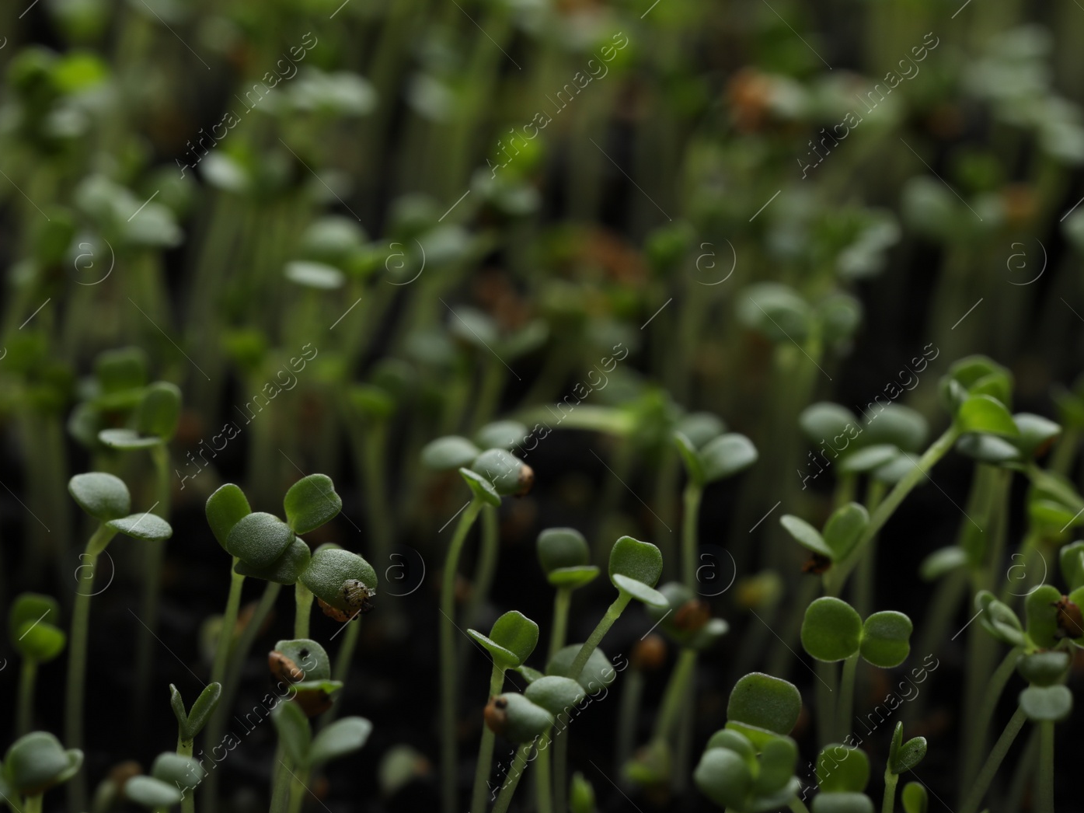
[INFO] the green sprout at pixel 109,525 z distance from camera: 143 mm
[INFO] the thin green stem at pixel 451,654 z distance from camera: 166 mm
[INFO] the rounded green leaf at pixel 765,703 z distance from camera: 143 mm
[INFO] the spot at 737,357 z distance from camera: 217 mm
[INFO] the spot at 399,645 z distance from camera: 190 mm
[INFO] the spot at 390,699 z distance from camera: 185 mm
